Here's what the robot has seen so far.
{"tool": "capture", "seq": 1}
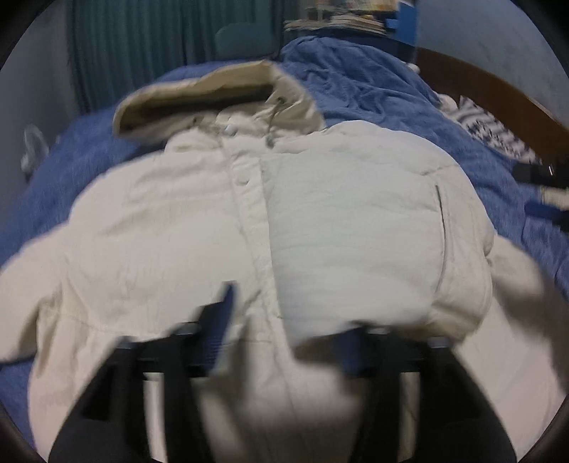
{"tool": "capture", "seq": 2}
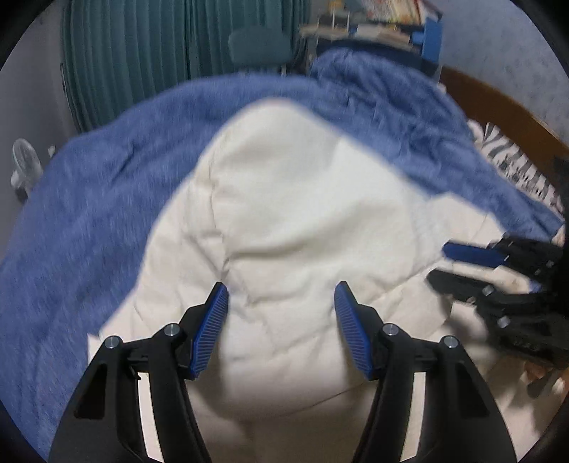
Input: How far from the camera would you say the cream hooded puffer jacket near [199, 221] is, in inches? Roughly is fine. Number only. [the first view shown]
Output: 8
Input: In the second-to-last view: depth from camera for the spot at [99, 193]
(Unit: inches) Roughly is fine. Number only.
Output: 8
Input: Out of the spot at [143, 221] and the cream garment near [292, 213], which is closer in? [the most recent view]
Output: cream garment near [292, 213]
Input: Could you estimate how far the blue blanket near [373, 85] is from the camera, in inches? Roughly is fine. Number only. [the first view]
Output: 22
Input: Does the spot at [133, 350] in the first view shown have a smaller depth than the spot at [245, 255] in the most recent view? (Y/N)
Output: Y
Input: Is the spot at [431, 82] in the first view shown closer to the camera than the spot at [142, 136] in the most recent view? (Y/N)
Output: N
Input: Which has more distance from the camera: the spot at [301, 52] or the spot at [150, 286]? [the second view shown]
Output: spot at [301, 52]
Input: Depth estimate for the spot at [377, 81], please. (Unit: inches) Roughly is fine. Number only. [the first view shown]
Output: 21
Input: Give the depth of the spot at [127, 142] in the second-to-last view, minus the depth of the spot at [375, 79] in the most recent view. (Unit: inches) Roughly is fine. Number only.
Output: -7
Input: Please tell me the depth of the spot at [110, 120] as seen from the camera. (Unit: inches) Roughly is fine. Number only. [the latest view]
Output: 52
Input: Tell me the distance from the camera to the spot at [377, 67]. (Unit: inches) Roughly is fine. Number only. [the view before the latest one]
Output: 21
